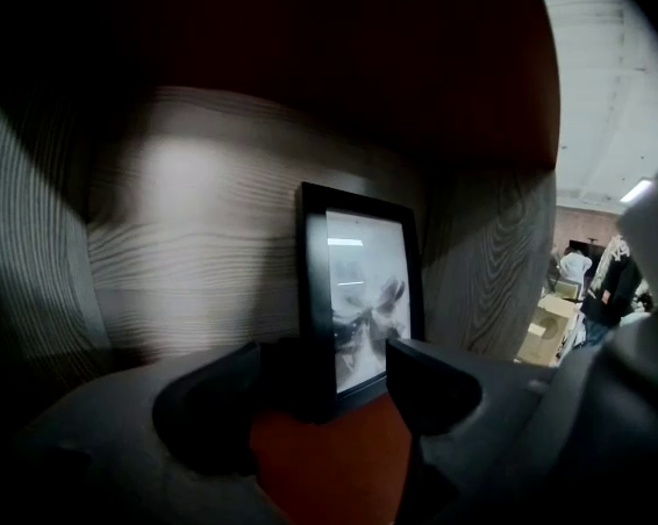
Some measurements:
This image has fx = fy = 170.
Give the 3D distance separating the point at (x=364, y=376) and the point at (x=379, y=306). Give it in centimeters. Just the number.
5.4
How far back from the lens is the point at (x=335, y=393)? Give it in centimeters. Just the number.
10.3
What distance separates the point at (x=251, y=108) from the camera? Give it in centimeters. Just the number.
8.2
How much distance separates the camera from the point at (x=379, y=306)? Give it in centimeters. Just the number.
12.4
